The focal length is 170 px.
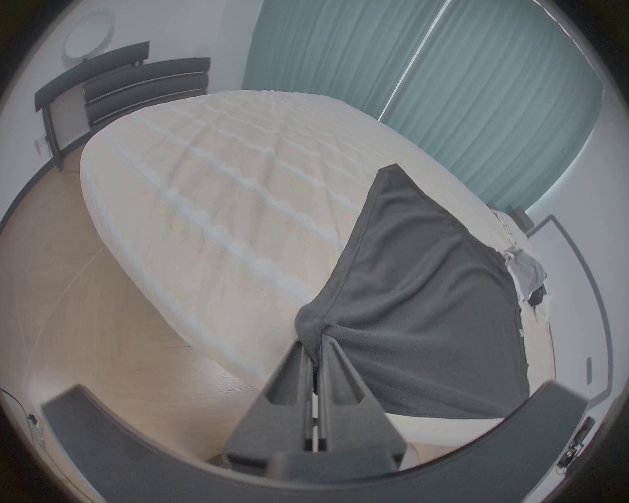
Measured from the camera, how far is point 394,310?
0.156 m

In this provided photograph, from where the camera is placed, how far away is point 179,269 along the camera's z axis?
0.120 meters

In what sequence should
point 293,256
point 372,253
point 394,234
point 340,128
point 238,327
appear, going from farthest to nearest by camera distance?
point 340,128 → point 394,234 → point 372,253 → point 293,256 → point 238,327

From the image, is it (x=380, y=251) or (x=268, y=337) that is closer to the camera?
(x=268, y=337)

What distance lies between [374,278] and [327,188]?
14.5 centimetres

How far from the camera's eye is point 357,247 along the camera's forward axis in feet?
0.595

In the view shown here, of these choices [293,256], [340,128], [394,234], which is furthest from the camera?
[340,128]

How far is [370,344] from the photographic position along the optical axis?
129 millimetres

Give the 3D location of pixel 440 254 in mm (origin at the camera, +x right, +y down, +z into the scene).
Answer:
(199, 5, 229)

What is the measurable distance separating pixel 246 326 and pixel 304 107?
0.697 metres

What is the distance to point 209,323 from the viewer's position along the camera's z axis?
0.113 m

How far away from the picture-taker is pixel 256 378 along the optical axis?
11.0cm

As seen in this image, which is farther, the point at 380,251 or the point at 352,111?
the point at 352,111

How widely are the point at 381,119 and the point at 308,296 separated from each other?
1727mm

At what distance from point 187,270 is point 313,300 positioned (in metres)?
0.109

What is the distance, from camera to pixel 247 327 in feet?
0.381

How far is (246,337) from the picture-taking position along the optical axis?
114 mm

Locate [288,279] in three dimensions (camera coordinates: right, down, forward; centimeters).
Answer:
(-2.2, 2.4, 14.5)

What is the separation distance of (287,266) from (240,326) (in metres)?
0.064

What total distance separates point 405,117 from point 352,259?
1.668 meters

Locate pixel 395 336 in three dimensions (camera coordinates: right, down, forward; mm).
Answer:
(76, 79, 139)

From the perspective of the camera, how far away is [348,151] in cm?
35.1

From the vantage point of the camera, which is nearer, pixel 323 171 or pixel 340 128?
pixel 323 171
